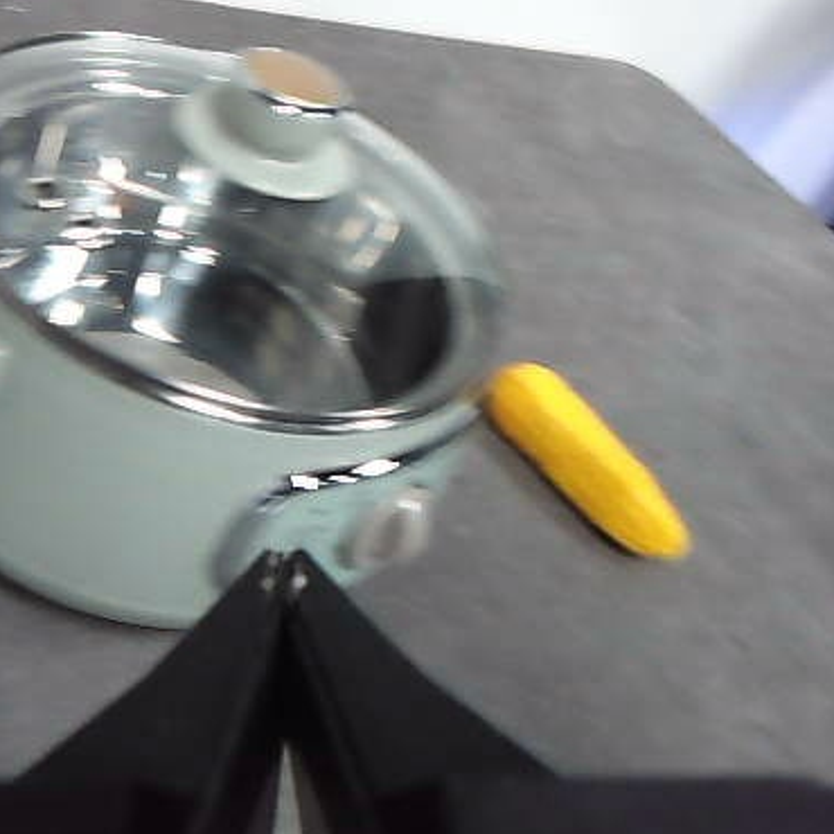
Q: What distance is the pot at (172, 341) from the robot's fingertips (centimetres)?
A: 40.2 cm.
